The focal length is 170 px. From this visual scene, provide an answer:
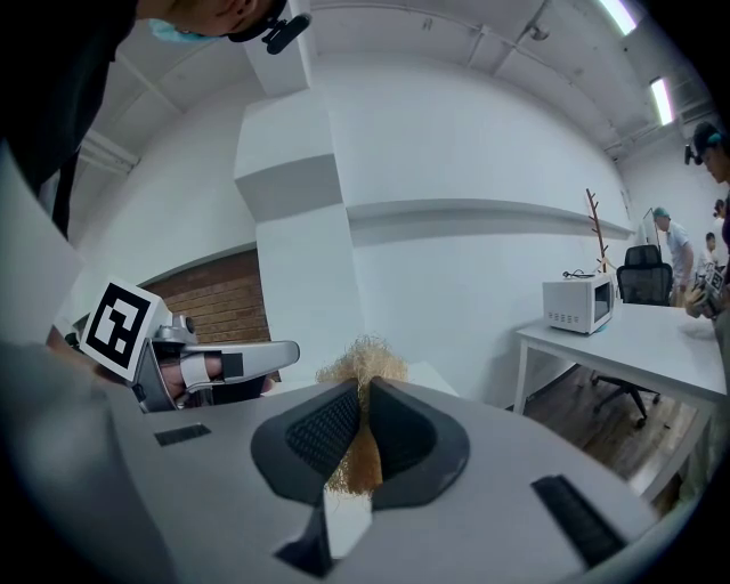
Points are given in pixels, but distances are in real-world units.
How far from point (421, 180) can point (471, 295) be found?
0.66m

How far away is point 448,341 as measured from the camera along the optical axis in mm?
878

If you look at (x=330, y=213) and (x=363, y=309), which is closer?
(x=330, y=213)

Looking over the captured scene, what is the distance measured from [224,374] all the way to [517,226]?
1.45 m

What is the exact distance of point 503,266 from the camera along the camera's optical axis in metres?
0.88

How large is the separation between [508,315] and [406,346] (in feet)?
2.25

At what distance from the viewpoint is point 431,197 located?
0.70 metres

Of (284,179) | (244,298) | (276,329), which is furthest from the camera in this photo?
(244,298)

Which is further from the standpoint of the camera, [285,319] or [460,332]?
[460,332]

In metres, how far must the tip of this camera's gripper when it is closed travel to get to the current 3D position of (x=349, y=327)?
0.58

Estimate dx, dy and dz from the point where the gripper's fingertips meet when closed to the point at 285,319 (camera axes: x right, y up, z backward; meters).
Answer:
(-0.321, -0.052, -0.569)

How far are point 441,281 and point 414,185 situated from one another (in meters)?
0.50

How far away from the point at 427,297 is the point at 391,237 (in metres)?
0.36

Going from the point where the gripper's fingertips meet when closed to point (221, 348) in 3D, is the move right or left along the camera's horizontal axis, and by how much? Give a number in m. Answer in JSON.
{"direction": "left", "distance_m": 0.103}

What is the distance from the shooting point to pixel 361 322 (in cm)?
68.0

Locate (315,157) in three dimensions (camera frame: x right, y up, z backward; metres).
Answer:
(-0.178, 0.494, -0.515)

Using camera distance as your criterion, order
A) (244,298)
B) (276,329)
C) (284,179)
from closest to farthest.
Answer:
(284,179) < (276,329) < (244,298)

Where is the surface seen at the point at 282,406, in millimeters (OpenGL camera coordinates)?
(-36, -48, -63)

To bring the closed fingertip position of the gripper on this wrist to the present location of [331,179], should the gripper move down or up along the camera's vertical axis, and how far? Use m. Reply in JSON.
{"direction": "up", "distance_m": 0.500}

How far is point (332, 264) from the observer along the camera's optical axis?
0.67 m

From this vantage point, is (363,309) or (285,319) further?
(363,309)

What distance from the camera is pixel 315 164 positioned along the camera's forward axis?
1.756ft

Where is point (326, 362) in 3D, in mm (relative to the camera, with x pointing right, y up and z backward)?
(-157, -279, -678)

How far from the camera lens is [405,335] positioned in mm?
867

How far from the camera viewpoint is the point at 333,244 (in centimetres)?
67.2

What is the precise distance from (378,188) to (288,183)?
38.0 cm

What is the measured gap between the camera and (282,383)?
64.8 centimetres
